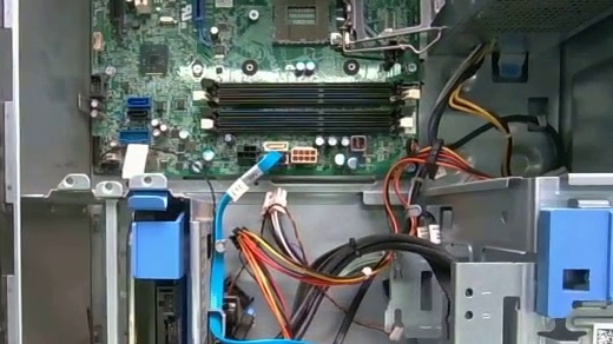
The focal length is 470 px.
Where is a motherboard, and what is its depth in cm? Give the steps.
Pixel: (230, 60)
Edge pixels: (92, 58), (419, 58)
Span in the image = 419 - 92 = 327 px
Real span ≈ 24.3 cm
Distance = focal length × real span / span in the image = 470 × 24.3 / 327 = 34.9 cm
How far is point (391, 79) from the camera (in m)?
0.34
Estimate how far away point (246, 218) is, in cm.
36.0
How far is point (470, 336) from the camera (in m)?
0.20
